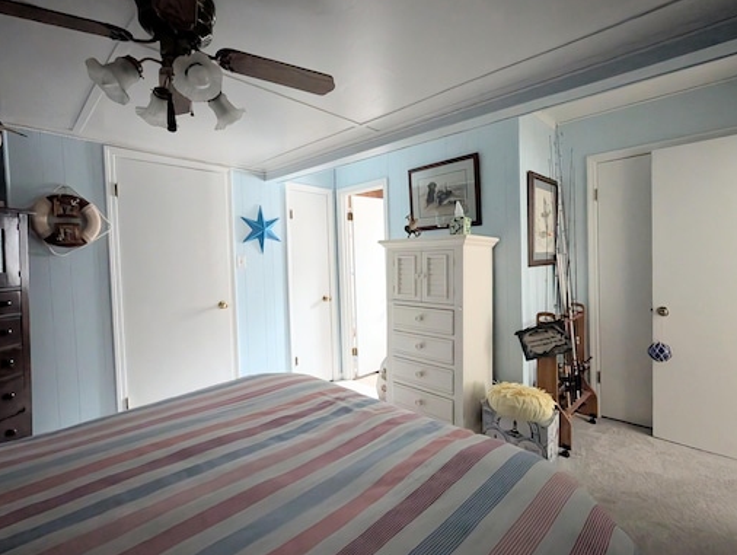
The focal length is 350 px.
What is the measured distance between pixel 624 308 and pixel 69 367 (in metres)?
3.94

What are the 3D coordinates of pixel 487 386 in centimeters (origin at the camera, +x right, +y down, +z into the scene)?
(84, 76, 253)

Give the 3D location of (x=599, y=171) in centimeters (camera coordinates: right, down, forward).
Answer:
(181, -84, 274)

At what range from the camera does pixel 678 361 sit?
236 centimetres

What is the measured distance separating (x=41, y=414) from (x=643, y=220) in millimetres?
4269

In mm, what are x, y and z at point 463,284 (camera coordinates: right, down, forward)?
(631, 40, 2333)

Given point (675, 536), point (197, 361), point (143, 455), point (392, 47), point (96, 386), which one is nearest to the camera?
point (143, 455)

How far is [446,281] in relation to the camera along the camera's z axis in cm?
241

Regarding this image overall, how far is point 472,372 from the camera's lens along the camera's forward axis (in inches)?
95.5

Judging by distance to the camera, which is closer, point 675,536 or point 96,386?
point 675,536

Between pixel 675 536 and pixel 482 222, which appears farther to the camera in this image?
pixel 482 222

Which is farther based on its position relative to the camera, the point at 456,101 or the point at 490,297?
the point at 490,297

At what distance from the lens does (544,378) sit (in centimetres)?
236

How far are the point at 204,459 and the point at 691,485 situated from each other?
2.53m

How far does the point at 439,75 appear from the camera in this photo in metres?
1.62

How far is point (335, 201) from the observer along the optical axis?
3.88 m

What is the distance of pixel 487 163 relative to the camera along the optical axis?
2.61m

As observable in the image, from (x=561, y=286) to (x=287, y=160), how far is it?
2.45m

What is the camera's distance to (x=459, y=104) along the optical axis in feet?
6.39

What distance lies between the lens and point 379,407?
1.46 meters

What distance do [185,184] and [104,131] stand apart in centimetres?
65

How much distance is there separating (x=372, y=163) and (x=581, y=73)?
212cm

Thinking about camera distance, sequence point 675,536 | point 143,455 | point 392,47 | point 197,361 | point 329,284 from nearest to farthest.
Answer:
1. point 143,455
2. point 392,47
3. point 675,536
4. point 197,361
5. point 329,284
